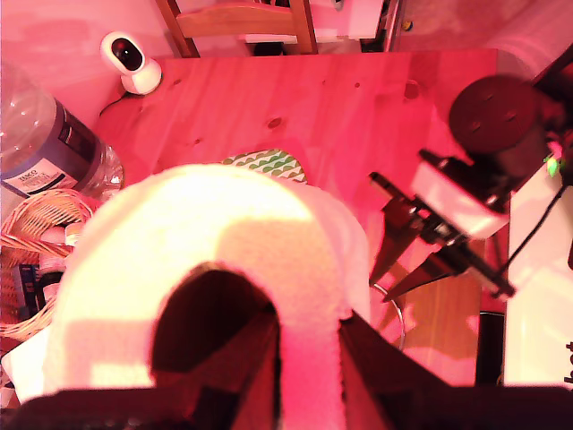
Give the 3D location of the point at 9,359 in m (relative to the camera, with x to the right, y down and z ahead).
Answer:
(-0.363, 0.179, 0.519)

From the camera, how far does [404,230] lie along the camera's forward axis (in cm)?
38.2

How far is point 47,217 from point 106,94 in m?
0.318

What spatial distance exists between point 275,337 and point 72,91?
805 millimetres

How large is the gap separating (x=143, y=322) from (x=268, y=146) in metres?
0.597

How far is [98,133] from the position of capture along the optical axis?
2.662 feet

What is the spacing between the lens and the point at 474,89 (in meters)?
0.306

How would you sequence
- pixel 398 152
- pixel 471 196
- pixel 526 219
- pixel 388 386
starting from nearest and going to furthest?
1. pixel 388 386
2. pixel 471 196
3. pixel 526 219
4. pixel 398 152

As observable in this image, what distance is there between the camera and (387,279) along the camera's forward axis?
522mm

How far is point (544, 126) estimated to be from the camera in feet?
0.966

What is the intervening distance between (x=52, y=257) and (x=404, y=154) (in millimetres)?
549

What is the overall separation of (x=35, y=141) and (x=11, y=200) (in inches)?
4.42

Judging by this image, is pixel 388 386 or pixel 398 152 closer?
pixel 388 386

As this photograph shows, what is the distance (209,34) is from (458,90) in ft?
1.759

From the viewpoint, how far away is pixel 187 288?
11.1cm

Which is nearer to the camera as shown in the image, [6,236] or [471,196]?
[471,196]

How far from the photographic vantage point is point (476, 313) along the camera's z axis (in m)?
0.486

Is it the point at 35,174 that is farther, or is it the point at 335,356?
the point at 35,174

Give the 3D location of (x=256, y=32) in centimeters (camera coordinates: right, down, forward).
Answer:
(-7.4, -38.7, 84.1)

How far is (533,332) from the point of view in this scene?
461 millimetres

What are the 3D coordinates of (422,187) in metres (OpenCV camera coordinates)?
(0.100, -0.025, 0.312)

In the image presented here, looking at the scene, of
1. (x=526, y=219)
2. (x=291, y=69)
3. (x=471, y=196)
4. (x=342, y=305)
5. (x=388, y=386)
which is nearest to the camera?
(x=388, y=386)

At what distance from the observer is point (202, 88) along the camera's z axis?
2.586 ft
